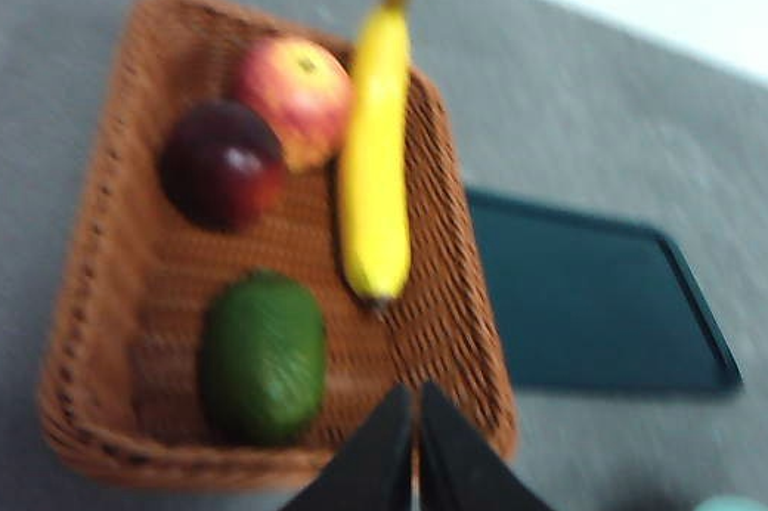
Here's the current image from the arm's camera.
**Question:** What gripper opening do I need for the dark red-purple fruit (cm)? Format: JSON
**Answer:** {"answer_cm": 5.9}

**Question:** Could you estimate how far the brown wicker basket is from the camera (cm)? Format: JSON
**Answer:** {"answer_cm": 27.2}

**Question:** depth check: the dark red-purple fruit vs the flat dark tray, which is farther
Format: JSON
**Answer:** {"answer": "flat dark tray"}

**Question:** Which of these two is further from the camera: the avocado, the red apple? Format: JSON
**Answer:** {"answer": "red apple"}

